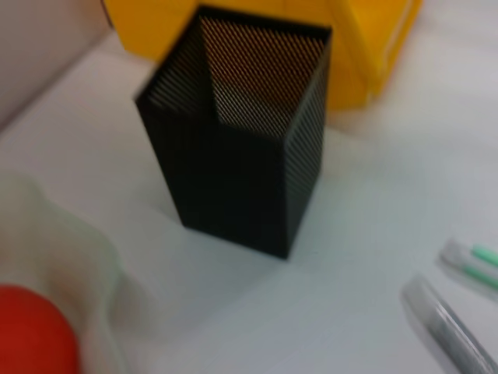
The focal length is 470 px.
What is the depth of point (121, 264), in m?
0.290
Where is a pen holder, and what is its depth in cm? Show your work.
Pixel: (232, 104)
Edge pixels: (210, 233), (249, 15)
Apparent size = √((249 − 210)² + (233 − 15)²) = 221 px
True size ≈ 12.7 cm
Distance from the camera = focal length × true size / apparent size = 470 × 12.7 / 221 = 27.0 cm
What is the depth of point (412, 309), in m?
0.259
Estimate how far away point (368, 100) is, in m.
0.344
